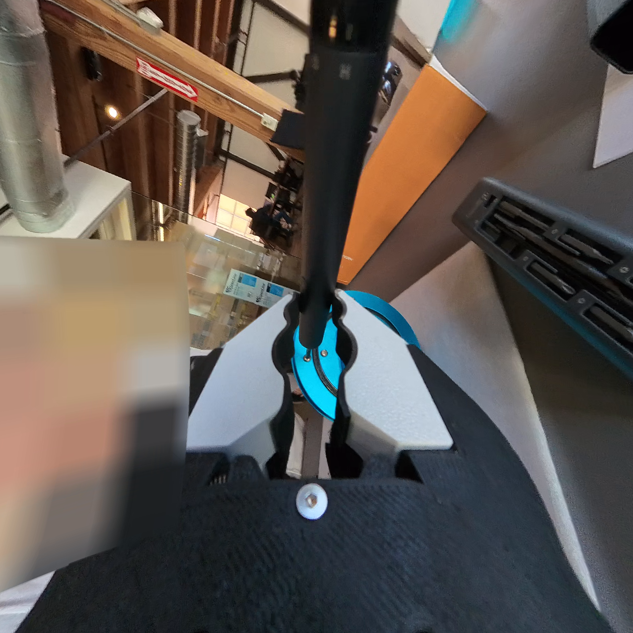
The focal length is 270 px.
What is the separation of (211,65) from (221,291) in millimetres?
1976

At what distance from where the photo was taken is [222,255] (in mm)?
3299

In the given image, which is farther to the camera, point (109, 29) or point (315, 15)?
point (109, 29)

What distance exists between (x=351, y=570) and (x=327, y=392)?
172 mm

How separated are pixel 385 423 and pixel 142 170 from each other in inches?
253.67

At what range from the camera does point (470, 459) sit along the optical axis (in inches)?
2.39

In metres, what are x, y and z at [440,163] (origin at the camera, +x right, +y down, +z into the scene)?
(0.148, -0.183, 0.317)

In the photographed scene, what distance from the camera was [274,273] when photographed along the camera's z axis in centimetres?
347.9

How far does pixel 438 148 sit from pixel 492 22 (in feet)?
0.625

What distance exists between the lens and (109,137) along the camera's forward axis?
413.6 centimetres

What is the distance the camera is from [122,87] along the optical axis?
3913 mm

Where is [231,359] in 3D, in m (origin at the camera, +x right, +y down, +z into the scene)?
(-0.028, 0.015, 0.089)

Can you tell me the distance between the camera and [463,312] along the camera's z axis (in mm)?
220

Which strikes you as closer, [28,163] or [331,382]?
[331,382]

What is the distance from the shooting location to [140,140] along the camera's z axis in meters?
4.538

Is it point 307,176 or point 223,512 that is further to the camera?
point 307,176

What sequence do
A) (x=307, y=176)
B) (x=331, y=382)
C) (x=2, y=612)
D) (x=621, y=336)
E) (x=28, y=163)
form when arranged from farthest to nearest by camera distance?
(x=28, y=163), (x=2, y=612), (x=331, y=382), (x=621, y=336), (x=307, y=176)

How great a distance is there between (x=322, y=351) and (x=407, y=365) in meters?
0.139

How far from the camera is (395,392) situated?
0.253 feet

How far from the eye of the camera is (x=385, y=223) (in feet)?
1.244

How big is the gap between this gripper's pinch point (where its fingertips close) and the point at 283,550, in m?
0.121

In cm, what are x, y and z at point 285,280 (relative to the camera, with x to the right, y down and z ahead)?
(-41.5, -47.1, 350.0)

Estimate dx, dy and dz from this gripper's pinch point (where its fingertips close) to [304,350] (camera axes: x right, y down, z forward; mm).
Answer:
(-8, 42, 66)

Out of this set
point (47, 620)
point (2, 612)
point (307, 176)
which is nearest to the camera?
point (47, 620)

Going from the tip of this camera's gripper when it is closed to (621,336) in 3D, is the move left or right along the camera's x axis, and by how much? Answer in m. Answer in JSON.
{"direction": "right", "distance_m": 0.122}

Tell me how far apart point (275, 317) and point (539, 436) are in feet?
0.516

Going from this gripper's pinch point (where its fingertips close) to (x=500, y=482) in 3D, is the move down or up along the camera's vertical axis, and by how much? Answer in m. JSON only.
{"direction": "down", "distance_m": 0.048}
